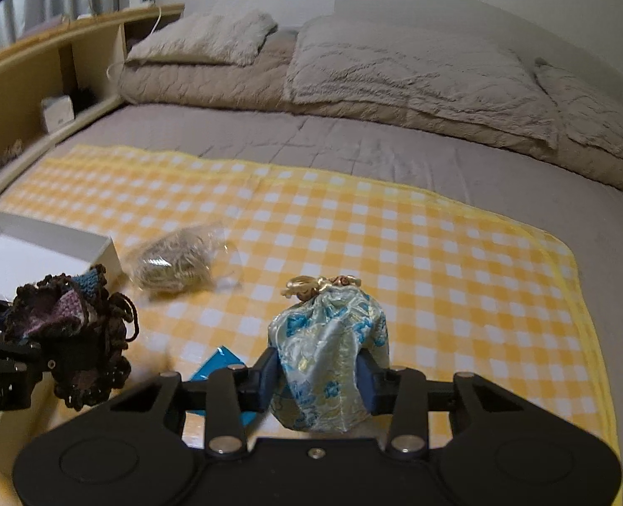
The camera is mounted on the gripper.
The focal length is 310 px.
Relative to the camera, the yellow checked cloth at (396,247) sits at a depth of 14 in.
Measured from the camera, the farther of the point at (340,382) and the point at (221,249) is the point at (221,249).
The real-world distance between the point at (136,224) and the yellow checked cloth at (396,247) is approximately 13 in.
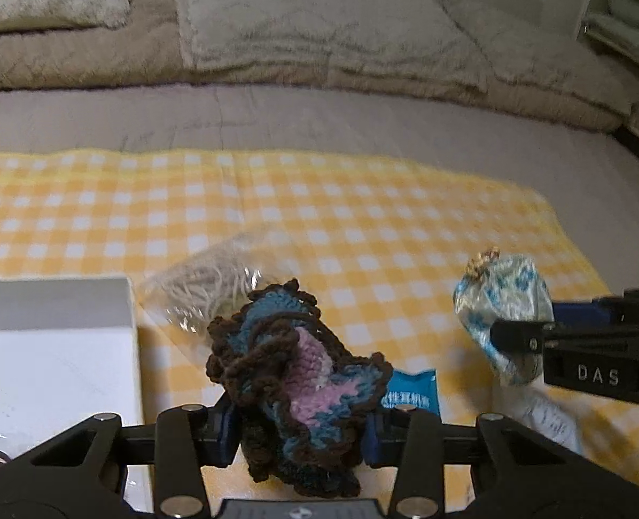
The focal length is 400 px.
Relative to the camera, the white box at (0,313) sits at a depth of 9 in.
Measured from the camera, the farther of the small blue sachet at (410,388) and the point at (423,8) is the point at (423,8).
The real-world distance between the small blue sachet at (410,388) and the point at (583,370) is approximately 6 in.
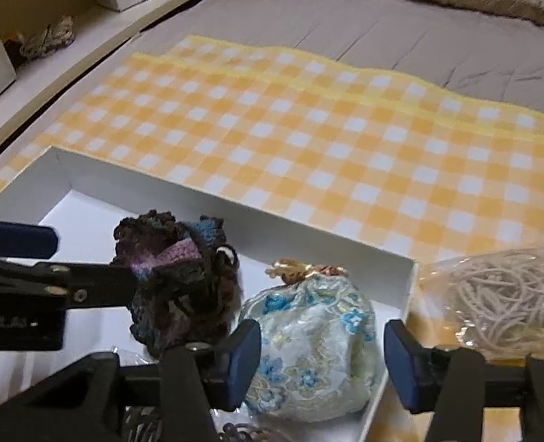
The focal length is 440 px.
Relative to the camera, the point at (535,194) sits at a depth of 12 in.
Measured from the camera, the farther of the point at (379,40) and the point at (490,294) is the point at (379,40).
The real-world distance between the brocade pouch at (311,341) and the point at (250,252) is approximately 4 in.
